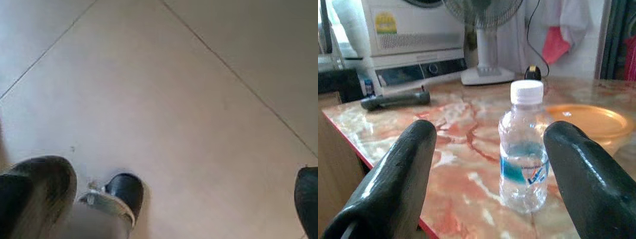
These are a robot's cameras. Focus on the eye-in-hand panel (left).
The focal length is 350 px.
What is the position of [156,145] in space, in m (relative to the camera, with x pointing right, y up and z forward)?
(-0.004, -0.048, 0.626)

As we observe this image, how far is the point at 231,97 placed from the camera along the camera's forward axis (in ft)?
2.048

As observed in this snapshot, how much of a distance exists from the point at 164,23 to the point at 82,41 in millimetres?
148

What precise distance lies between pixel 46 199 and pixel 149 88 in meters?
0.550

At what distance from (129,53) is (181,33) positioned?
97 mm

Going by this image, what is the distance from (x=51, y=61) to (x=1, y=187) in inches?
23.33

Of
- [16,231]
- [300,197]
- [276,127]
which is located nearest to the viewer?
[16,231]

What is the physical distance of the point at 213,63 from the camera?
2.050ft

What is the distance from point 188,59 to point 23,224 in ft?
1.897

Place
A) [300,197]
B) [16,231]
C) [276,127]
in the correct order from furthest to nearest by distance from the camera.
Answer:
[276,127] → [300,197] → [16,231]

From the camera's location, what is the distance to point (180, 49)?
62.6cm

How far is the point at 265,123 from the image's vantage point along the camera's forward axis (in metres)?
0.623

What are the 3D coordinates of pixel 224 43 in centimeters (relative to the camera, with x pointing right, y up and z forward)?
(11.4, 13.1, 62.4)

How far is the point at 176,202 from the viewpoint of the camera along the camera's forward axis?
624mm

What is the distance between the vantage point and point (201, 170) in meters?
0.624

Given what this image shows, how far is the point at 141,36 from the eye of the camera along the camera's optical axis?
626 millimetres

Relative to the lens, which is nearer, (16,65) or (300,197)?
(300,197)

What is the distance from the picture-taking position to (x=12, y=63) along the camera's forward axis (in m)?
0.629

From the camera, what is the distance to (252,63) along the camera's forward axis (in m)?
0.624

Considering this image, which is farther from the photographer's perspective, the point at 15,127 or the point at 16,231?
the point at 15,127

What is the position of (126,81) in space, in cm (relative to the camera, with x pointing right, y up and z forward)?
(-5.8, 6.6, 62.7)

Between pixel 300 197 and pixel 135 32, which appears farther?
pixel 135 32

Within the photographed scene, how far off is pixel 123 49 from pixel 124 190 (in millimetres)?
246
